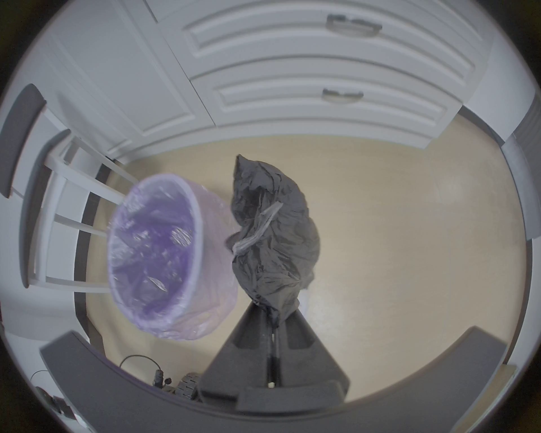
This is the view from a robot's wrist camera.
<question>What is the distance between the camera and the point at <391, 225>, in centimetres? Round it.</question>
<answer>Approximately 33 cm</answer>
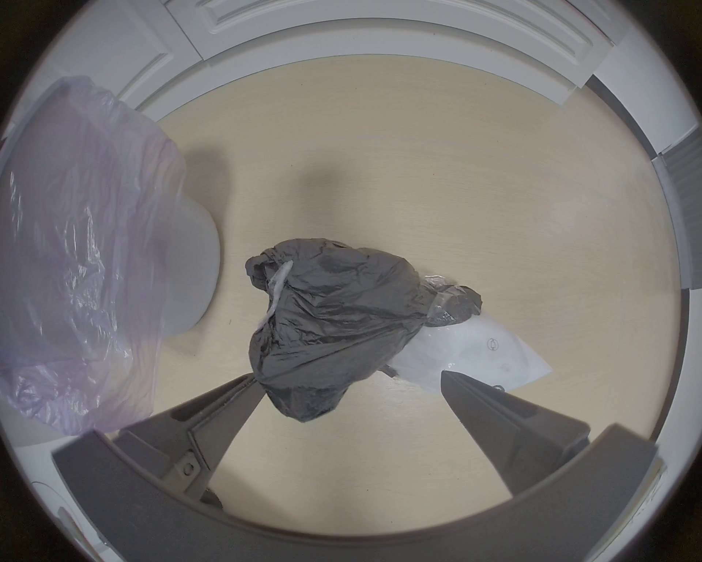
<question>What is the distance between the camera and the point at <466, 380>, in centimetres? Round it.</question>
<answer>Approximately 7 cm</answer>
